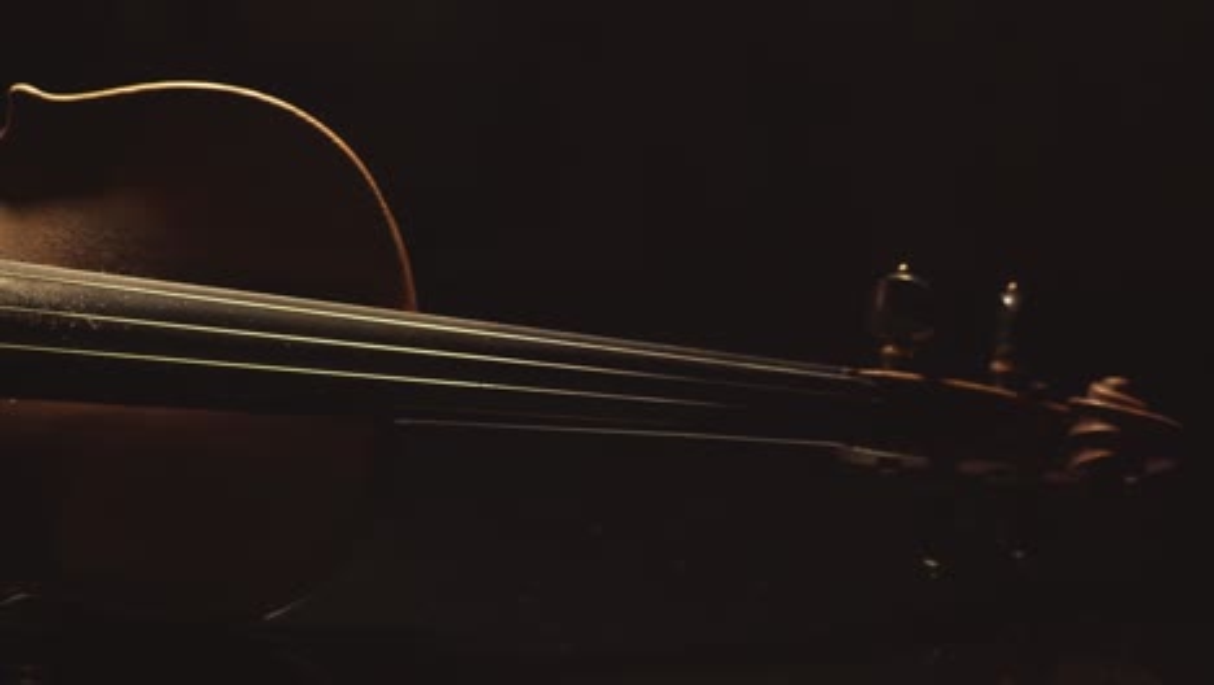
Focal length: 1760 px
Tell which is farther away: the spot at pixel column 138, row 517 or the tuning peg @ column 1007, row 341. the tuning peg @ column 1007, row 341
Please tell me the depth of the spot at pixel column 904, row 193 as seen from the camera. ~64.4cm
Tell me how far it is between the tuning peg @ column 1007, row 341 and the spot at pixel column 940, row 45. ~15.0cm
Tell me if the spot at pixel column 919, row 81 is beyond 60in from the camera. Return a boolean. false
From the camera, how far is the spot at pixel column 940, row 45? ~63.7cm
